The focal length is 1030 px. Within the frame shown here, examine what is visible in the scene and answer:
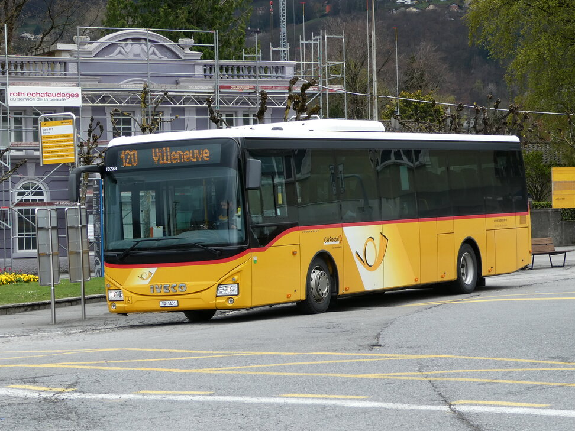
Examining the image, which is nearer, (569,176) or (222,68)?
(569,176)

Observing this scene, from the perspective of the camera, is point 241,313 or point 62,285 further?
point 62,285

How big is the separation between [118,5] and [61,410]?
56.9 m

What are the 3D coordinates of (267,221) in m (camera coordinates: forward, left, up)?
(16.19, 0.32, -0.09)

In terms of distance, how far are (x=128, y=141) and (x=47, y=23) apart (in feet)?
167

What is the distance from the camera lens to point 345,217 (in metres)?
17.9

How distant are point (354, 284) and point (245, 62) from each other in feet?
90.9

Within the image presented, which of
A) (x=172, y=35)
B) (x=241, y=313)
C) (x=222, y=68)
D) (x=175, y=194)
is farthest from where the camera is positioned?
(x=172, y=35)

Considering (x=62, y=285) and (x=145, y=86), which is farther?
(x=145, y=86)

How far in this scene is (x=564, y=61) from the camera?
46.0m

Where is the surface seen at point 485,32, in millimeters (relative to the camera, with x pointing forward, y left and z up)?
(47228, -9105, 8414)

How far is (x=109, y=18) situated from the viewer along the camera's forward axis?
6346cm

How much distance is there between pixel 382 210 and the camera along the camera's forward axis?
1881 cm

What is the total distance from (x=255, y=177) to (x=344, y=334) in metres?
3.38

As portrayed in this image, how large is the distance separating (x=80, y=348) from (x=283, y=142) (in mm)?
5255

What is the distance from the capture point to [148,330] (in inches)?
643

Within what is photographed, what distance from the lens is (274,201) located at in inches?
647

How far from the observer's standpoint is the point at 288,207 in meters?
16.7

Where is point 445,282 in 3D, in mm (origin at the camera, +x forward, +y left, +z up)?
(20969, -3202, -1357)

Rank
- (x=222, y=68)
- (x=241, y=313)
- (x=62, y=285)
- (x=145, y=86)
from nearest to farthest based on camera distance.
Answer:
(x=241, y=313), (x=62, y=285), (x=145, y=86), (x=222, y=68)

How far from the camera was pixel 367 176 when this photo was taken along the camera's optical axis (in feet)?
60.6

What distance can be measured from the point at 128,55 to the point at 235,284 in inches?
1138

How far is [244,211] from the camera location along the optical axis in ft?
51.8
